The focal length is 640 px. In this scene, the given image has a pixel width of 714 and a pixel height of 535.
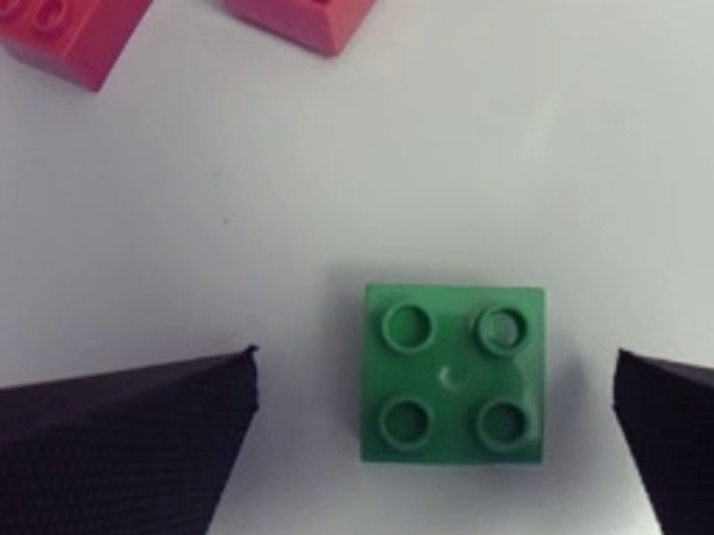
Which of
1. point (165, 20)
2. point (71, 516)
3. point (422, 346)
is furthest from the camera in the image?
point (165, 20)

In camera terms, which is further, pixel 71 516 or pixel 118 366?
pixel 118 366

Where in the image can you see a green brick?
(456, 374)

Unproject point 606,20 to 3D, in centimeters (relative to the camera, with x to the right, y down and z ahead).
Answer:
(5.9, -5.9, 13.5)

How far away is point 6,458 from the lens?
0.048 metres

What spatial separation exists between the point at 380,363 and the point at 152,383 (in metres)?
0.043

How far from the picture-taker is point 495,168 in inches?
5.18

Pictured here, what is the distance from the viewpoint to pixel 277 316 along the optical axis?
0.130 metres

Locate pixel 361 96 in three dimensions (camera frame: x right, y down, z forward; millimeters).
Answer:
(1, -38, 137)

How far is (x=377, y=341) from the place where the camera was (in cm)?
10.9

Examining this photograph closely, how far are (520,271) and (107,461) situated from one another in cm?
9.1

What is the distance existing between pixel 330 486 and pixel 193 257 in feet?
0.182

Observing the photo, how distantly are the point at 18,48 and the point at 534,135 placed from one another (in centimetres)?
12.6

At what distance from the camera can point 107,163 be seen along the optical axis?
0.458 feet

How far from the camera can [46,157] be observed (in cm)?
14.2

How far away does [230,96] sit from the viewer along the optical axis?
140mm

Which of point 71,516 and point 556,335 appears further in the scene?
point 556,335

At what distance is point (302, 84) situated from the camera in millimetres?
138
